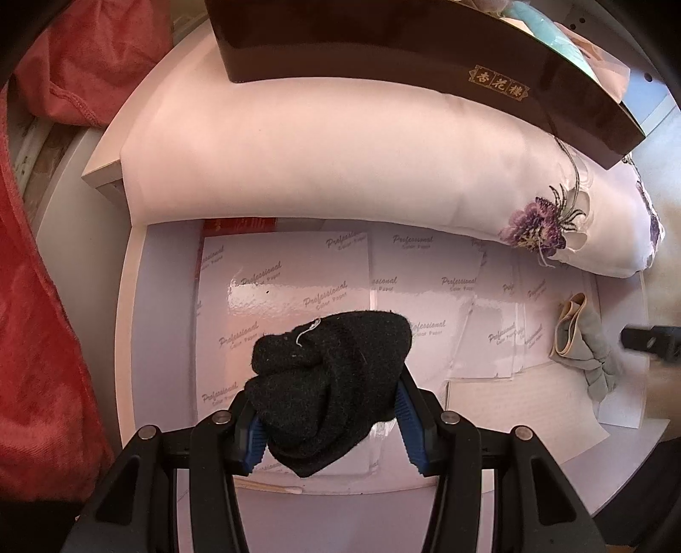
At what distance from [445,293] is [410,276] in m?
0.037

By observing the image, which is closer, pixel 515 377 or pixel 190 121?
pixel 190 121

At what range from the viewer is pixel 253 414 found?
0.259ft

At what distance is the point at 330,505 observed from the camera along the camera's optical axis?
0.561 ft

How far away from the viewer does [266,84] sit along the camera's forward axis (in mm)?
102

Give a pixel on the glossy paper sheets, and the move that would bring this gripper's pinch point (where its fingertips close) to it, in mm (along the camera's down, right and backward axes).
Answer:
(298, 294), offset (-32, -32, -92)

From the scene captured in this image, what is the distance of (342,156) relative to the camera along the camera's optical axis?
11.9 cm

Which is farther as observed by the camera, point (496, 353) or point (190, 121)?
point (496, 353)

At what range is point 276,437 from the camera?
3.25 inches

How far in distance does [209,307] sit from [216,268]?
3.7 centimetres

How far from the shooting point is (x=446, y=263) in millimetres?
231

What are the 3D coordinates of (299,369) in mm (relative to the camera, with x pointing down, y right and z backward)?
(29, -13, -93)

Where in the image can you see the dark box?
[383, 47]

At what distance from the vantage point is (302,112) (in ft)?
0.353

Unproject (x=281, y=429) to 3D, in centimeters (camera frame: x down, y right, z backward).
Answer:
(4.7, -1.8, -7.9)

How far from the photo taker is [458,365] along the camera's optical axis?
8.26 inches

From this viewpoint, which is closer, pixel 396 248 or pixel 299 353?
pixel 299 353

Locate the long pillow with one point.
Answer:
[340, 162]

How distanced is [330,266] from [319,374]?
14.6cm

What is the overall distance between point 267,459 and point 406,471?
124 mm
